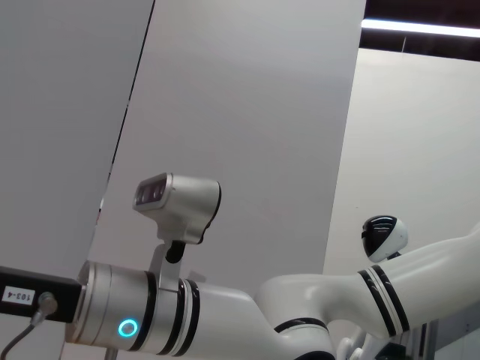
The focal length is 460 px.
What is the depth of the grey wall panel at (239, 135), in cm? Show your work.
True span ≈ 39.5 cm
Edge pixels: (126, 117), (340, 152)
Span in pixels = √((340 - 126)² + (152 - 117)²) = 217 px
Distance from the camera = focal length × true span / span in pixels = 460 × 39.5 / 217 = 83.7 cm
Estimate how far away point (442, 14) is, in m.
3.667
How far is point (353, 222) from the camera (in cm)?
271.9
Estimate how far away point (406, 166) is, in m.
2.770
